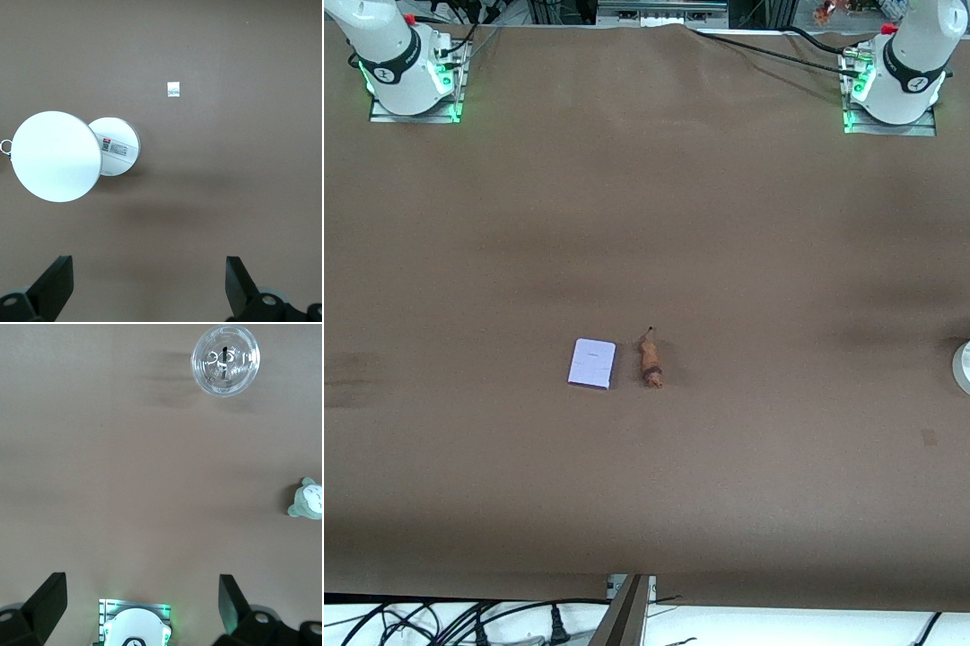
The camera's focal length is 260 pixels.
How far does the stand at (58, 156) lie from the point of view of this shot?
The camera is 329 mm from the stand at (58, 156).
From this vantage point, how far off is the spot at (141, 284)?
Looks like 595 mm.
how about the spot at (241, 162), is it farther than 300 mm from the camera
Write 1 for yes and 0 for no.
1
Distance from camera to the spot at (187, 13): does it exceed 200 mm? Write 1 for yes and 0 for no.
1
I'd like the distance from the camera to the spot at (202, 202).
Roughly 562 mm.
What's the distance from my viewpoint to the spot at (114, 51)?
Somewhere near 520 mm.
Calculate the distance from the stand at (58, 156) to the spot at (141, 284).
approx 403 mm
